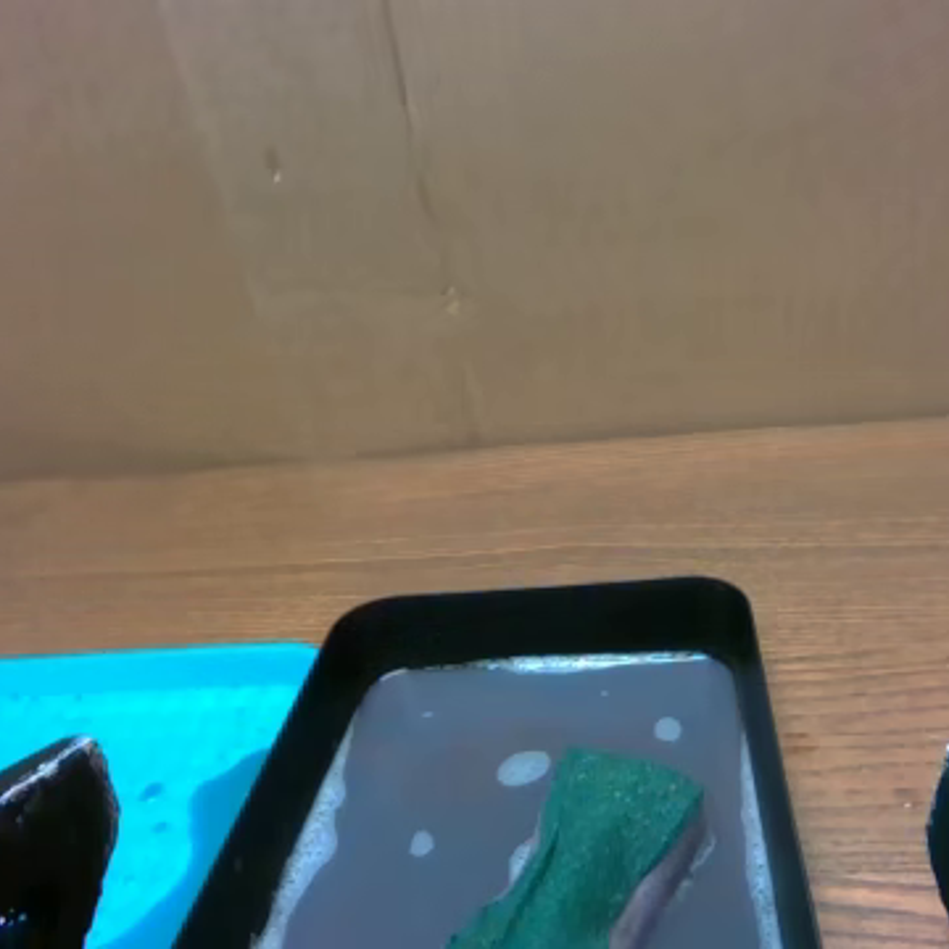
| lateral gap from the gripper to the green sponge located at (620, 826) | right by 3.5 centimetres |
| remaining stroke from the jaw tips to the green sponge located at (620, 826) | 14.9 centimetres |
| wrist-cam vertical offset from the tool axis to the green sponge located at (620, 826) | down by 16.6 centimetres |
